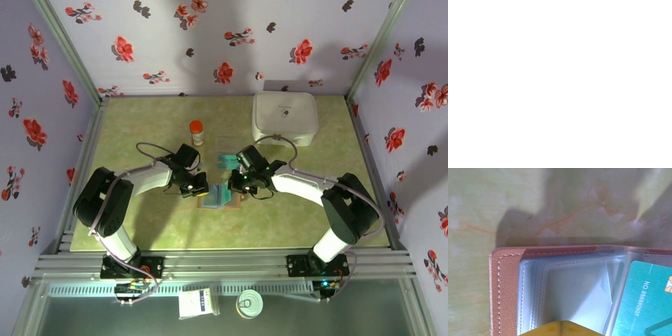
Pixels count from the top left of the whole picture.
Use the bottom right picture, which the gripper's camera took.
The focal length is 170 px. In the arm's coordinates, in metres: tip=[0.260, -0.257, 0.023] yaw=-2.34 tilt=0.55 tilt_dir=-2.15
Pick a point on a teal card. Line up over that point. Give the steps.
Teal card: pixel (655, 310)
Where the gripper would land: (561, 319)
Gap right in the picture ≈ 0.057 m
Gap up in the picture ≈ -0.001 m
Picture right, in the arm's axes = (cos(yaw), sin(yaw)) = (cos(-2.34), sin(-2.34)) = (-0.696, -0.718)
Picture up, in the arm's axes = (-sin(yaw), cos(yaw)) = (0.718, -0.696)
Move = gap right × picture right + gap up × picture up = 0.057 × (-0.696, -0.718) + (-0.001) × (0.718, -0.696) = (-0.040, -0.040) m
Target = tip + move = (0.260, -0.257) + (-0.040, -0.040) = (0.220, -0.297) m
Length of the move = √((-0.040)² + (-0.040)²) = 0.057 m
Lined up already (within 0.02 m)? 0.057 ≥ 0.02, so no
